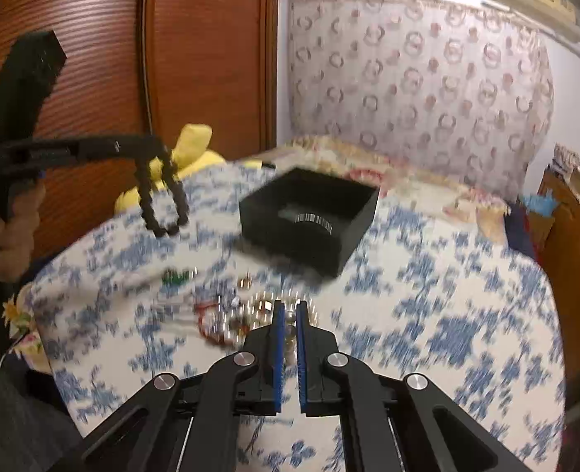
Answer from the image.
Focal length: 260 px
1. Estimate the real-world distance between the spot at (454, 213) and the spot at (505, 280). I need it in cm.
83.4 cm.
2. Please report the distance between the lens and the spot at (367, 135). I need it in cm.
202.2 cm.
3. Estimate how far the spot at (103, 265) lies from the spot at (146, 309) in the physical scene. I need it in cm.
12.1 cm.
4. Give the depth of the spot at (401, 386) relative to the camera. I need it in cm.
6.2 cm.
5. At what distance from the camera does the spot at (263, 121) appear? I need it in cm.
139.2 cm.
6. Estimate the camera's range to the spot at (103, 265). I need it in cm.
27.7 cm.
